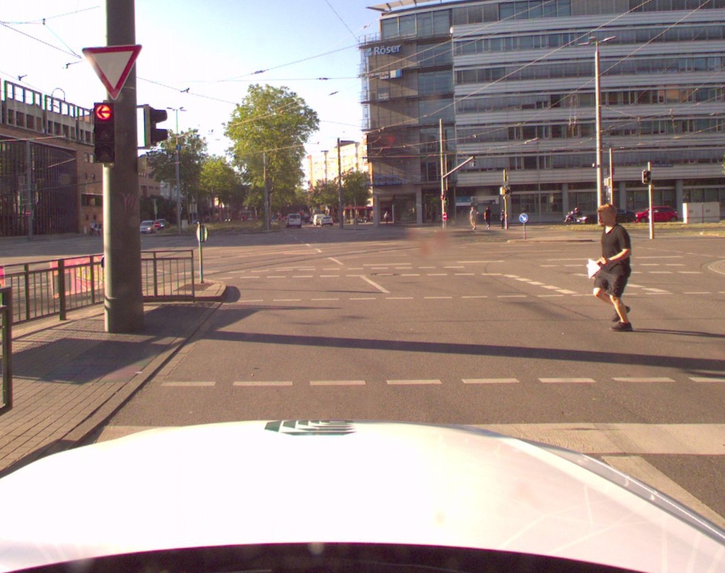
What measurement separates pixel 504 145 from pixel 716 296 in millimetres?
52222

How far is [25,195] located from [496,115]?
5343cm

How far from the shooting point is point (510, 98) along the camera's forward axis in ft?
194

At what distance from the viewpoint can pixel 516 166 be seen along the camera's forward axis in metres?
60.0

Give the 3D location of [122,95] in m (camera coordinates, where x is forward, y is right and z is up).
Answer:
(6.85, -3.30, 2.56)

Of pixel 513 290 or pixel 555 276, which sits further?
pixel 555 276

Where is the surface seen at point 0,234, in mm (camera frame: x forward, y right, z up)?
(61392, -44246, 5994)

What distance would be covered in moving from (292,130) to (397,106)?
13.2 metres

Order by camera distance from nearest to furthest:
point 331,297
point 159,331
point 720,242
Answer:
point 159,331
point 331,297
point 720,242

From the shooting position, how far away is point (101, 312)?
8.95 m

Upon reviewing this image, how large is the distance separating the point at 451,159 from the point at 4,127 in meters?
56.9

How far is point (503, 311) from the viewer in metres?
8.89

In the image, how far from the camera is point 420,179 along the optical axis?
62587 millimetres

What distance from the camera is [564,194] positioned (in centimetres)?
6080

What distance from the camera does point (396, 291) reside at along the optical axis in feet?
37.5

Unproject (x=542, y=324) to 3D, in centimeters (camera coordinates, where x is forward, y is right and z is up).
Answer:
(796, 244, -48)

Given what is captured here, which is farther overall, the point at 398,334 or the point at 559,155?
the point at 559,155

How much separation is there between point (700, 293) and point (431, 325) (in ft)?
19.9

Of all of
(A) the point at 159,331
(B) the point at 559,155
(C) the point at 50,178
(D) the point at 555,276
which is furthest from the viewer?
(C) the point at 50,178

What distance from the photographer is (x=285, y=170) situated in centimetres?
7463

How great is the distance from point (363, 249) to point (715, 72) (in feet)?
180

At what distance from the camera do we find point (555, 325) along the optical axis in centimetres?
794

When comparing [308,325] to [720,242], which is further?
[720,242]
